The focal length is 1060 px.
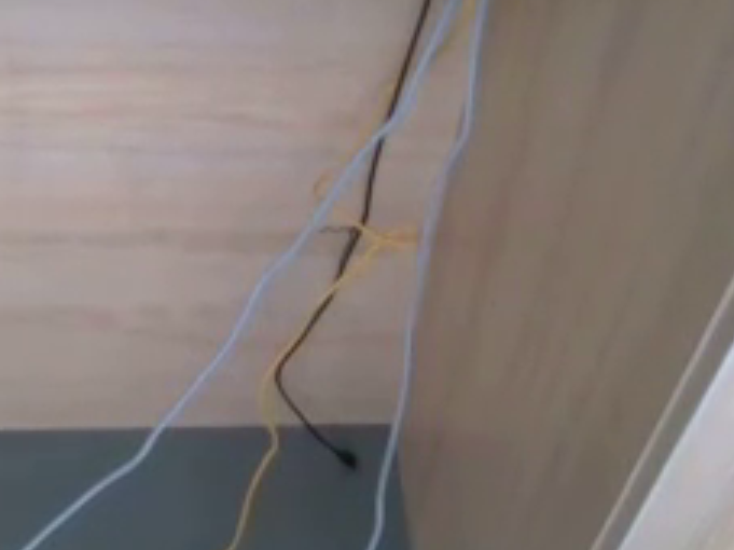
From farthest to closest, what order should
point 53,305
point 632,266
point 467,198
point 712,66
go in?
point 53,305 → point 467,198 → point 632,266 → point 712,66

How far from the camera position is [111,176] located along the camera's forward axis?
1.10m

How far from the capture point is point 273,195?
1134 mm

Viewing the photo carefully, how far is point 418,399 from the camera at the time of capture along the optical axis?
1.26m

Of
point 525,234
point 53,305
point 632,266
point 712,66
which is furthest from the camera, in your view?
point 53,305

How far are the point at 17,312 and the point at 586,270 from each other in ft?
2.42

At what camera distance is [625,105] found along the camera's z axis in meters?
0.66

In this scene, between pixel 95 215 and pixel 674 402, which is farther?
pixel 95 215

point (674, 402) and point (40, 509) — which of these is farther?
point (40, 509)

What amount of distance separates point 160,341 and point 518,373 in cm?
55.0

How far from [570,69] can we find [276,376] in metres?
0.68

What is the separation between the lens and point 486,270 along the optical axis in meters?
0.97

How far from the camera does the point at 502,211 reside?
0.92 metres

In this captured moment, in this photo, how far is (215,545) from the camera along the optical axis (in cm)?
128.4

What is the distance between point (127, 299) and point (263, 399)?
0.788 ft

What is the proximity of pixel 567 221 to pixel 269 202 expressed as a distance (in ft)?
1.47

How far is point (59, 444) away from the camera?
1.35 m

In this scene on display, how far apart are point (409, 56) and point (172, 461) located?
0.61m

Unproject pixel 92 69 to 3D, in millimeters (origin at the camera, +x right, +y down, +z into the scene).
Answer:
(-255, -190, 1006)

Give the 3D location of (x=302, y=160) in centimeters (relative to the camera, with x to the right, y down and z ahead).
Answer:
(-6.5, -11.5, 110.6)

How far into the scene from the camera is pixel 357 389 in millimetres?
1371

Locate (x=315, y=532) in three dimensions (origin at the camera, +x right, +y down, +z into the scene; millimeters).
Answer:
(-62, 312, 1309)
